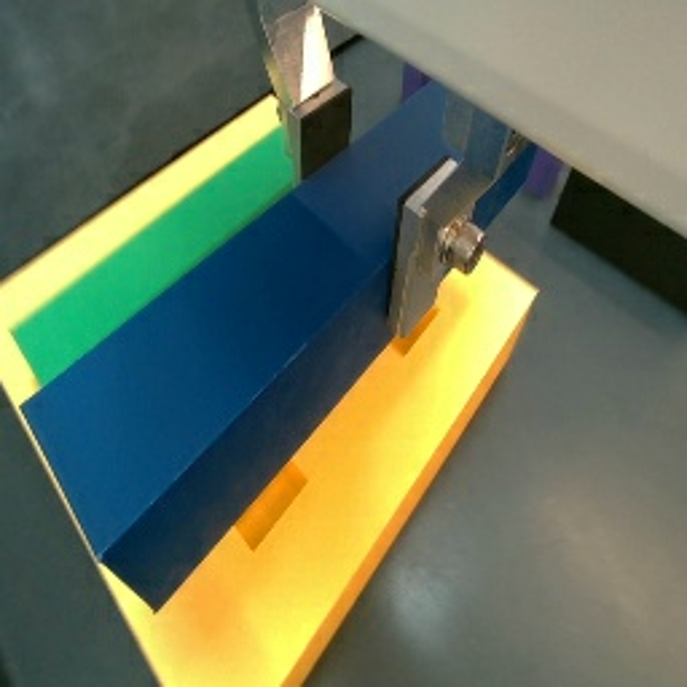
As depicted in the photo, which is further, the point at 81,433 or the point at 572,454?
the point at 572,454

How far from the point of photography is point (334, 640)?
8.23 inches

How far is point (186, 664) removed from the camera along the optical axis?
15.7 cm

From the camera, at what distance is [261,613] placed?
0.166 meters

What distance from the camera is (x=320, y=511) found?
18.4 centimetres

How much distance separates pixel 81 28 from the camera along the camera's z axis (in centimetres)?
33.2

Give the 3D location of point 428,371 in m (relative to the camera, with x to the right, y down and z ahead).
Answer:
(0.048, 0.010, 0.216)

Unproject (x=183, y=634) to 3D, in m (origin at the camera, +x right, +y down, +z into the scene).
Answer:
(-0.059, 0.084, 0.162)

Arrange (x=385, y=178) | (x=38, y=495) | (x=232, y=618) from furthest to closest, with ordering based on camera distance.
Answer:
(x=38, y=495)
(x=232, y=618)
(x=385, y=178)

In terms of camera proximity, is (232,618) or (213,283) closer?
(213,283)

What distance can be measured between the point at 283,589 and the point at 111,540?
0.103m

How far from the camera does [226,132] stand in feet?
1.013

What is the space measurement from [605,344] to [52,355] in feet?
1.090

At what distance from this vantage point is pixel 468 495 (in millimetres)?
243

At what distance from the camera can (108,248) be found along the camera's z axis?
254 millimetres

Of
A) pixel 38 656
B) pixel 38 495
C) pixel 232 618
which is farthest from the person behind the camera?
pixel 38 495

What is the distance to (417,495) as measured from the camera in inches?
8.52

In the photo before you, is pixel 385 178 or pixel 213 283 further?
pixel 385 178

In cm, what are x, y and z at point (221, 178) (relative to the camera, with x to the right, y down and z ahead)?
(-6.6, -7.3, 24.2)

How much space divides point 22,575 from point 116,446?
0.195 metres

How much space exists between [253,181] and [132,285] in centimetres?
8.0

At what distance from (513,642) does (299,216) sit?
191 millimetres

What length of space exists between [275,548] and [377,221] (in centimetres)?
11.2
